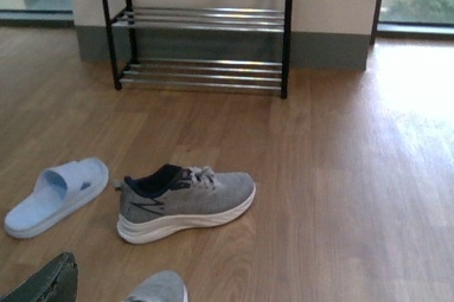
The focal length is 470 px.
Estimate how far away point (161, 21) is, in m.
1.49
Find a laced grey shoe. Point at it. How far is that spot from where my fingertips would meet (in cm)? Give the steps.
Where the fingertips would meet: at (272, 270), depth ≈ 10.0 cm
Laced grey shoe: at (165, 203), depth ≈ 83.4 cm
Forward = object depth - fingertip depth = 83.4 - 10.0 = 73.4 cm
Right of the fingertips ≈ -13.0 cm
Down from the fingertips ≈ 4.6 cm
Distance = sqrt(forward^2 + right^2 + down^2) = sqrt(73.4^2 + (-13.0)^2 + 4.6^2) = 74.7 cm
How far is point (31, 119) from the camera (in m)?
1.25
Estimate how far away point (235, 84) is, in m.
1.44
